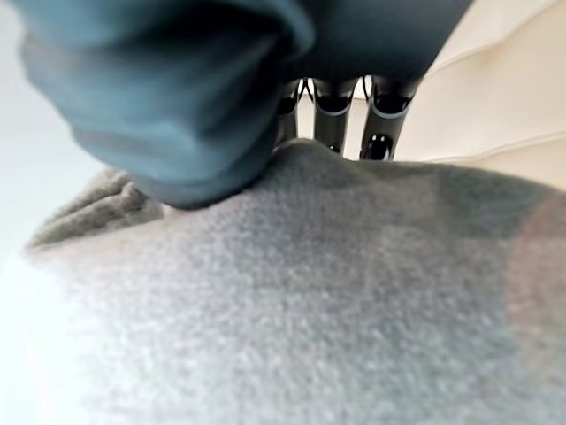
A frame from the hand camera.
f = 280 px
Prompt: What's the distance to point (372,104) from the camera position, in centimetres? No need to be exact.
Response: Roughly 11 centimetres.

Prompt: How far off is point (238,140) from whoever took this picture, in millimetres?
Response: Roughly 62 millimetres.

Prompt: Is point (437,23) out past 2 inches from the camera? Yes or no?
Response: Yes.

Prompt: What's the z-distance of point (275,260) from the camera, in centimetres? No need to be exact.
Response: Roughly 7 centimetres.

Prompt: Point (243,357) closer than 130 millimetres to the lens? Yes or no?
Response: Yes.

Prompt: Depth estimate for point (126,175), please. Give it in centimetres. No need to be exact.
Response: Roughly 8 centimetres.

